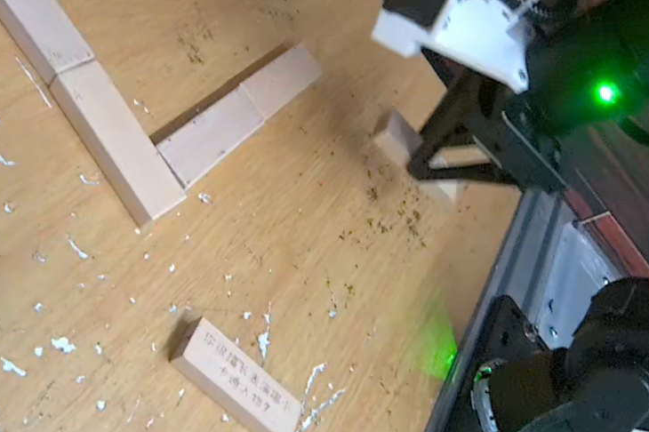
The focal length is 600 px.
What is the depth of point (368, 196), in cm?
46.4
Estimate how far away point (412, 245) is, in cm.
47.2
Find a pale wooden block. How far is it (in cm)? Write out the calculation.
Location: (106, 123)
Opposite edges: (70, 69), (164, 212)
Apparent size = sqrt((164 - 70)^2 + (212 - 69)^2) = 171 px
Actual size ≈ 9.0 cm
Depth = focal length * actual size / apparent size = 600 * 9.0 / 171 = 31.6 cm
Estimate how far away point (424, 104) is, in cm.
57.4
